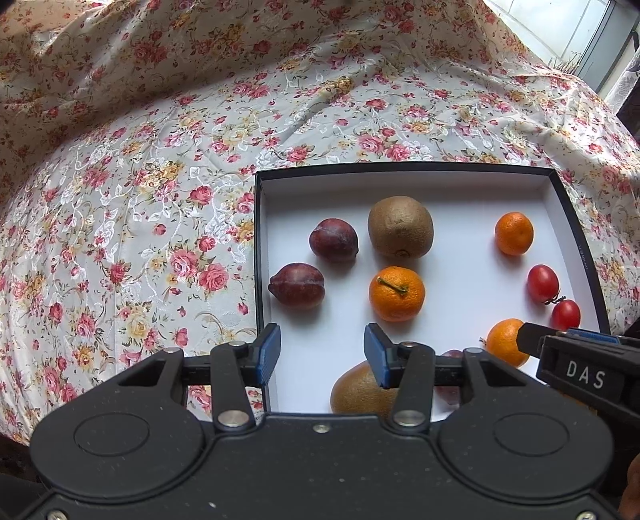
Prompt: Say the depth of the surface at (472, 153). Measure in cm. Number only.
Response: 30.8

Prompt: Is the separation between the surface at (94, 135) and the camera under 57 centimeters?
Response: yep

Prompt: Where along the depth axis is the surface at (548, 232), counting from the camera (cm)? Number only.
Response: 26.8

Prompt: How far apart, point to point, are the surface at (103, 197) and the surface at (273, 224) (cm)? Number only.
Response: 22.5

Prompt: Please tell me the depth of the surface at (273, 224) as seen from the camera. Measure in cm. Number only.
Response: 26.5

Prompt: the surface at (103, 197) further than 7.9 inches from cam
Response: yep

